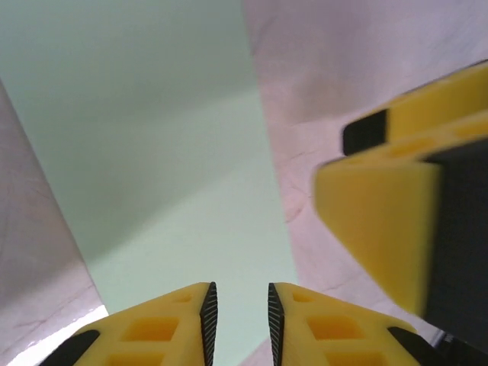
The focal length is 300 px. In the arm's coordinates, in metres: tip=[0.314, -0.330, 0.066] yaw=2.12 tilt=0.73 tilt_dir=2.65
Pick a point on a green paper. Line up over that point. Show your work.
Green paper: pixel (134, 94)
Where the gripper would land: (177, 258)
Error right in the picture ≈ -0.016 m
Error up in the picture ≈ 0.066 m
Picture right, in the arm's axes = (cos(yaw), sin(yaw)) = (cos(2.12), sin(2.12)) = (-0.522, 0.853)
Picture up, in the arm's axes = (-sin(yaw), cos(yaw)) = (-0.853, -0.522)
Move = error right * picture right + error up * picture up = -0.016 * (-0.522, 0.853) + 0.066 * (-0.853, -0.522) = (-0.048, -0.048) m
Target = tip + move = (0.314, -0.330) + (-0.048, -0.048) = (0.266, -0.378) m
Length of the move = sqrt((-0.048)^2 + (-0.048)^2) = 0.068 m
Already lined up (within 0.02 m)? 0.068 >= 0.02, so no
